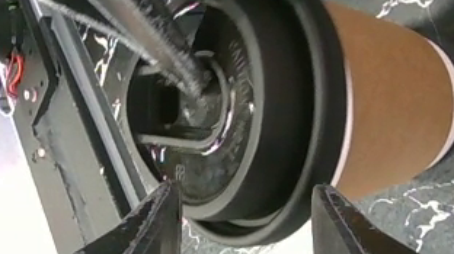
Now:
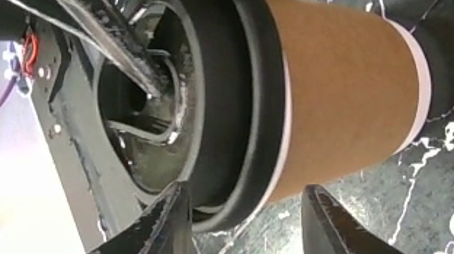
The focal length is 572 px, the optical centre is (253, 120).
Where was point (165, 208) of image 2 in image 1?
on the gripper
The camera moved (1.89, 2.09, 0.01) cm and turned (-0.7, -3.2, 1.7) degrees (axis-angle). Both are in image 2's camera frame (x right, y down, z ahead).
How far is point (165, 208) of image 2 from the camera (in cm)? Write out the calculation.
In image 1: it moves with the camera, so can't triangulate
Depth by eye ≈ 12.3 cm
